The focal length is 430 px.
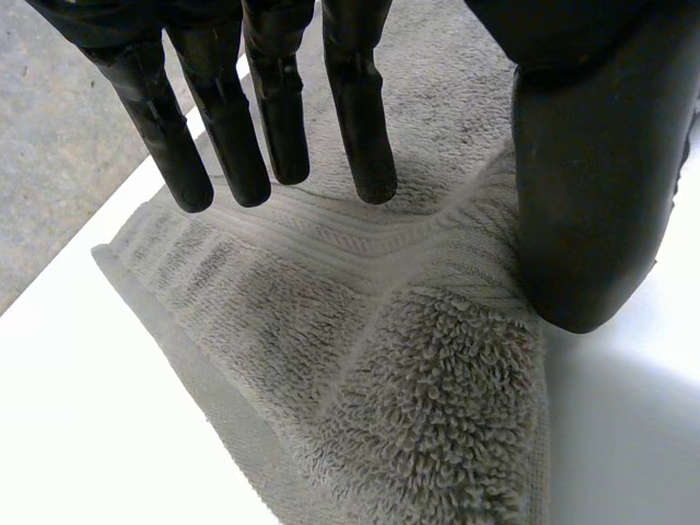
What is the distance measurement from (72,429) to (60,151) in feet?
1.272

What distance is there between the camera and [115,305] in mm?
349

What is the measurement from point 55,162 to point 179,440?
1.493 ft

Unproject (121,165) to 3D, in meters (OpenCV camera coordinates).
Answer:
(-0.300, -0.132, 0.559)

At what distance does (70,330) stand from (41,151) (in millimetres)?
267

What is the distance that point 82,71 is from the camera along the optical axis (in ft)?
1.677

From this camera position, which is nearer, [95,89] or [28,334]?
[28,334]

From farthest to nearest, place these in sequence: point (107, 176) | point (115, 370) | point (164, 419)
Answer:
point (107, 176) → point (115, 370) → point (164, 419)

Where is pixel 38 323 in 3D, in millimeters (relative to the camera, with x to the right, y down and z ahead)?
(-314, 57, 427)

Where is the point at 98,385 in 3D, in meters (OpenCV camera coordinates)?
(-0.170, 0.081, 0.287)

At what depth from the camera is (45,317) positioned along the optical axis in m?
0.425

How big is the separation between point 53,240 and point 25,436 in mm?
315

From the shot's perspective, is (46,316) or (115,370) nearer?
(115,370)

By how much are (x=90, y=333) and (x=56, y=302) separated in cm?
12.7

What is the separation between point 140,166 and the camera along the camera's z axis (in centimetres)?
56.5

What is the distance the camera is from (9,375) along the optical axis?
38.7 centimetres

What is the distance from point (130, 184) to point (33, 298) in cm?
17.3

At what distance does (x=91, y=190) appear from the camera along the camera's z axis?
0.545 meters

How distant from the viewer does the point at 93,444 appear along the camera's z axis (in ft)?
0.822

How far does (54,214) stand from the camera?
528 millimetres

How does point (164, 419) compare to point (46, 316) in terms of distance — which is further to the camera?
point (46, 316)

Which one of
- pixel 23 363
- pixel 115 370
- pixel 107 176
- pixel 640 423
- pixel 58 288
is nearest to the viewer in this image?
pixel 640 423

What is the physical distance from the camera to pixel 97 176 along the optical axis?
1.793 ft
